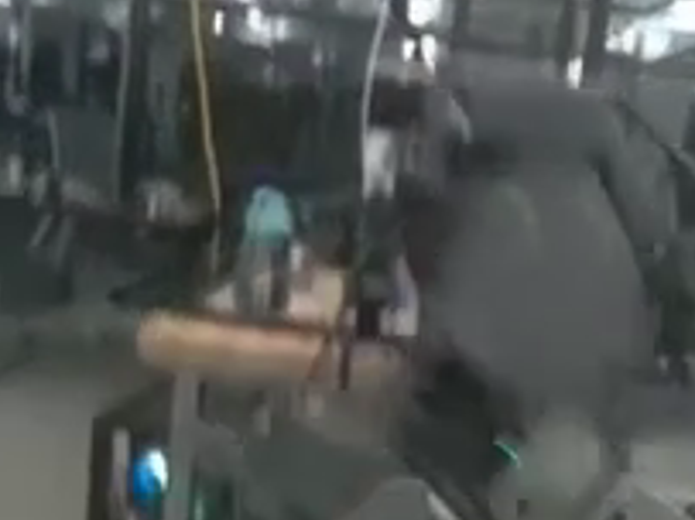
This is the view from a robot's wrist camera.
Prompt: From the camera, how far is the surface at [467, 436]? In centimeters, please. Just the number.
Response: 39.2

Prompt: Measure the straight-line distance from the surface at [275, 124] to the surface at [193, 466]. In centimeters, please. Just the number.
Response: 245.4

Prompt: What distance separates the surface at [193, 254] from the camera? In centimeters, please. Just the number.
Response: 431.3

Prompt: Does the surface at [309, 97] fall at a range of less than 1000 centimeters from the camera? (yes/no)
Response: Yes

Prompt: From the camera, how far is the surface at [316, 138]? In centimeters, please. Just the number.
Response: 437.1

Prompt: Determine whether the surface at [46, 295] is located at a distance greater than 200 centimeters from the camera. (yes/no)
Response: Yes

